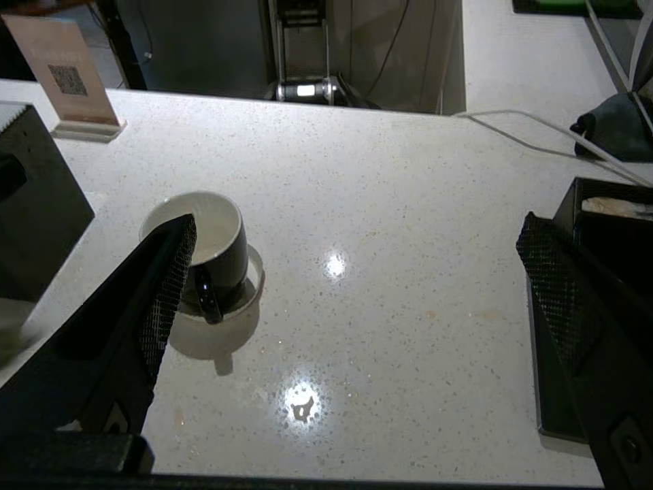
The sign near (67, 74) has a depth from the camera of 23 inches.
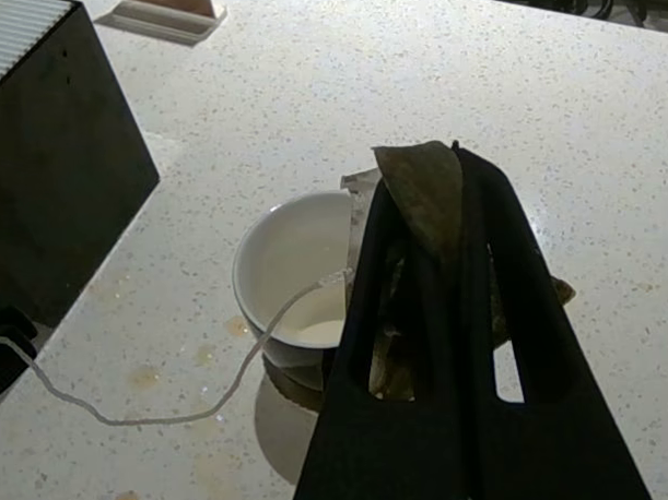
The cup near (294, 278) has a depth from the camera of 13 inches.
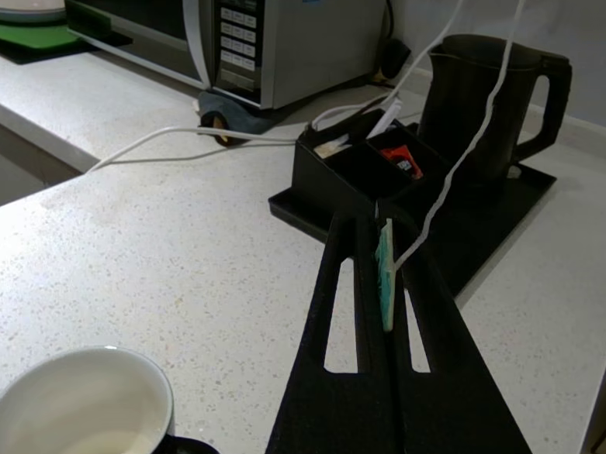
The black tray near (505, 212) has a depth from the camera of 24 inches.
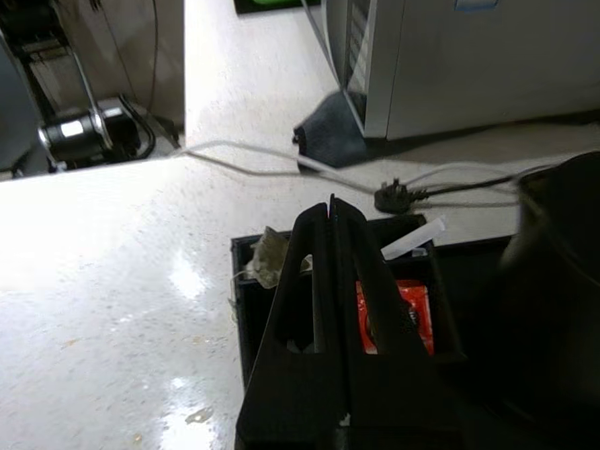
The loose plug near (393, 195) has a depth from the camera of 19 inches.
